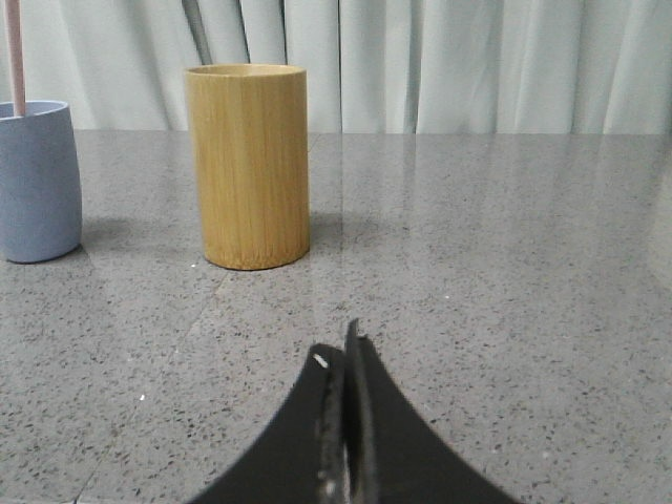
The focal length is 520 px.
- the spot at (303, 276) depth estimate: 35.3 cm
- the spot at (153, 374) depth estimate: 26.1 cm
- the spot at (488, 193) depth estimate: 50.4 cm
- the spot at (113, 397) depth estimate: 24.6 cm
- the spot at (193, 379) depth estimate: 25.6 cm
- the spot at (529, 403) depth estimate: 23.6 cm
